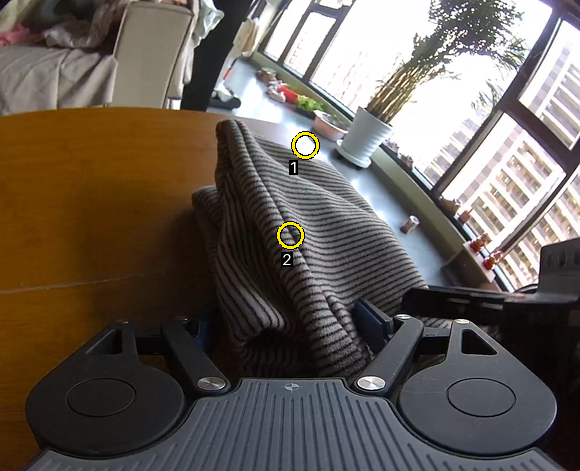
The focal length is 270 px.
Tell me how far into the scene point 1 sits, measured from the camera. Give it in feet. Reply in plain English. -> Close to 1.4 feet.
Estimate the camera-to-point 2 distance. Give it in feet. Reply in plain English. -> Maybe 0.4 feet.
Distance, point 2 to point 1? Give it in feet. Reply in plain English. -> Roughly 1.1 feet.
